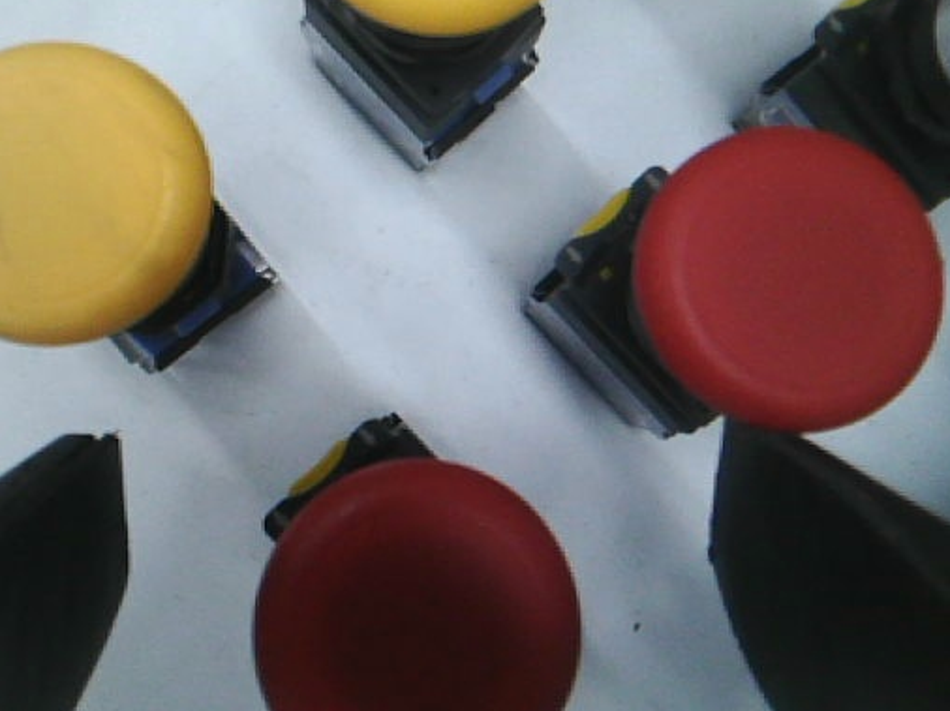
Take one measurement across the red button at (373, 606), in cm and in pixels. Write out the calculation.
True span: about 3.8 cm
Edges: (256, 606), (579, 606)
Span in the image = 579 - 256 = 323 px
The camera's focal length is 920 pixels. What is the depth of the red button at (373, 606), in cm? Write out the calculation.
Depth = focal length * true span / span in the image = 920 * 3.8 / 323 = 10.8 cm
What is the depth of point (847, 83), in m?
0.157
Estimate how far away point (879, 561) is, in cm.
8.2
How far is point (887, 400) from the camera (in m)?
0.113
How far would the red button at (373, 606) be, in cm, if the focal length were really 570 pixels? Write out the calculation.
Depth = focal length * true span / span in the image = 570 * 3.8 / 323 = 6.7 cm
